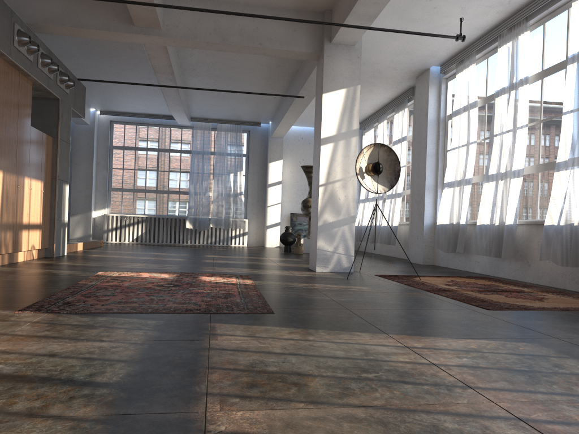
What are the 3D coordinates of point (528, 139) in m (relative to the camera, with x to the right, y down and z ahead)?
(3.20, -1.30, 7.37)

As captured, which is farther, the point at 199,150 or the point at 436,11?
the point at 199,150

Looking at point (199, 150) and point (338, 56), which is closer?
point (338, 56)

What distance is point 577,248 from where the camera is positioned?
19.1 ft

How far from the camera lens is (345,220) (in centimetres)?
764

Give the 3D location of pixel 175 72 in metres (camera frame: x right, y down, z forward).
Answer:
(-2.63, -3.03, 9.71)

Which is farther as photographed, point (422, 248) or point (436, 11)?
point (422, 248)

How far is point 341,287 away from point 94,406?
13.2 feet

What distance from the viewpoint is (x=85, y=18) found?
23.2ft

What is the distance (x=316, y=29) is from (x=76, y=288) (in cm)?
523

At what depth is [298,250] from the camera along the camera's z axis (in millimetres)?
12437

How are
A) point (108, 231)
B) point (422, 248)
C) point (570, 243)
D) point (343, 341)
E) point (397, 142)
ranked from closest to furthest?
point (343, 341) → point (570, 243) → point (422, 248) → point (397, 142) → point (108, 231)

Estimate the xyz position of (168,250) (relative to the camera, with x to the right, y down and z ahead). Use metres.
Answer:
(-3.37, 0.54, 11.89)

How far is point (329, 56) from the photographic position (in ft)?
24.9

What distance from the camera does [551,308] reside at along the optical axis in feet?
15.0

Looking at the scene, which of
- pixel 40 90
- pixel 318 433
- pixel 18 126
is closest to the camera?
pixel 318 433

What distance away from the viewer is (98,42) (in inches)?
366

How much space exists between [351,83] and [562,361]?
5830 millimetres

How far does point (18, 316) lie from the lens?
3328 mm

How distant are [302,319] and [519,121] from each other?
5.35m

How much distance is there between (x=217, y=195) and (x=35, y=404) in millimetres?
14136

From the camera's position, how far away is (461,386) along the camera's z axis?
7.05 feet

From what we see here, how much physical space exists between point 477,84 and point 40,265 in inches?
300
